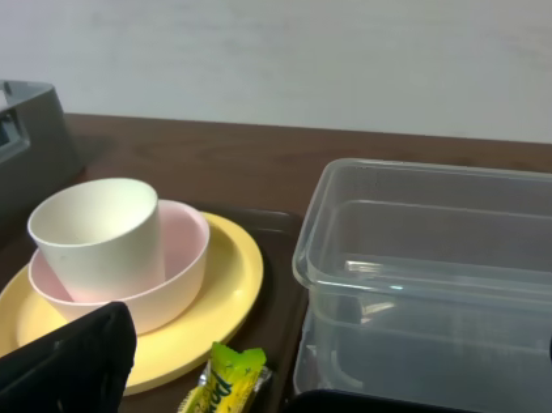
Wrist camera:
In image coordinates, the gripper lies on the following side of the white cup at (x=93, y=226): right.
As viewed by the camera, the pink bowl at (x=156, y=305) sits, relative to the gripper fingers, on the left.
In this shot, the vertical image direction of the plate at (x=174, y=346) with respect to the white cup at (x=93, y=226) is down.
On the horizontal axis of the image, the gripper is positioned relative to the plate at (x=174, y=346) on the right.
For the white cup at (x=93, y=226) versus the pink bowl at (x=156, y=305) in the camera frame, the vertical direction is up.
